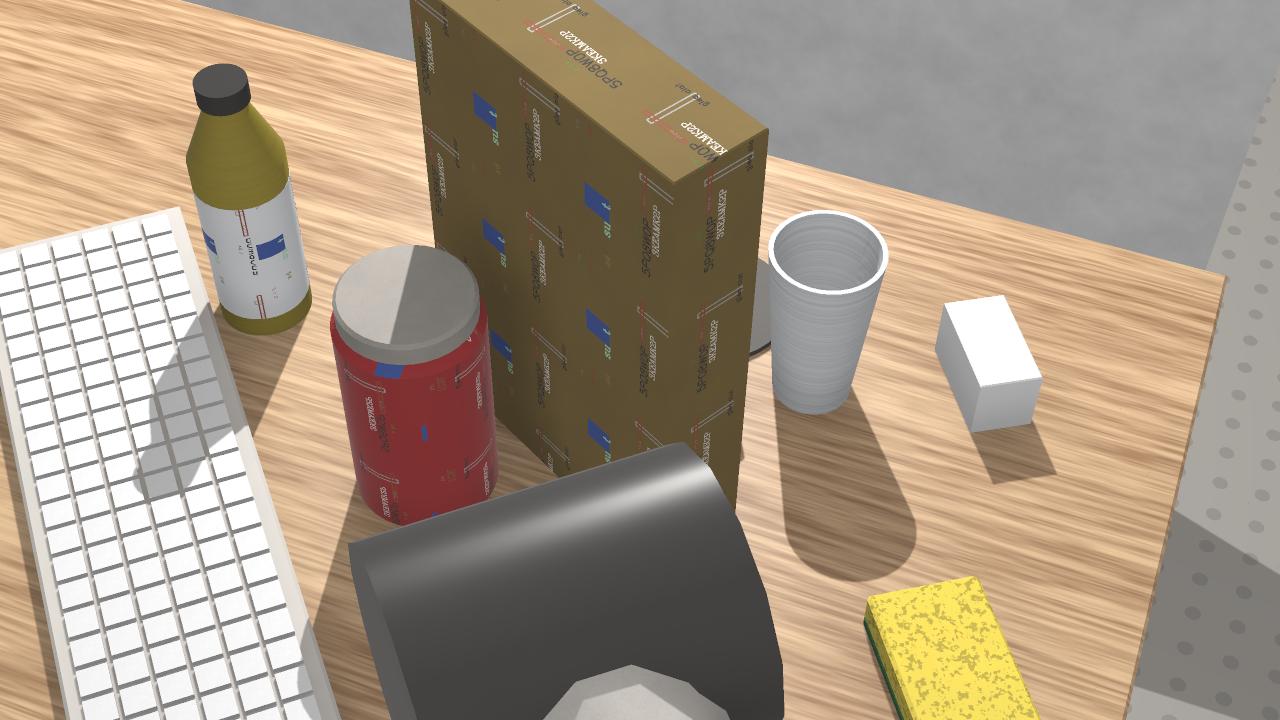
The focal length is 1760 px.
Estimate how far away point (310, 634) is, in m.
0.926
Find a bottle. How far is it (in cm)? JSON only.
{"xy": [246, 207], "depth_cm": 100.6}
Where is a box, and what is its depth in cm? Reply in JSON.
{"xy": [595, 227], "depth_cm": 82.8}
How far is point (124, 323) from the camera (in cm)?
106.8
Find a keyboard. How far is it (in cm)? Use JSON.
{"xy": [147, 487], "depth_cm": 98.5}
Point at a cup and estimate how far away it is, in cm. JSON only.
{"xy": [816, 317], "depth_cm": 97.5}
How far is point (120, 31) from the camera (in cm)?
128.4
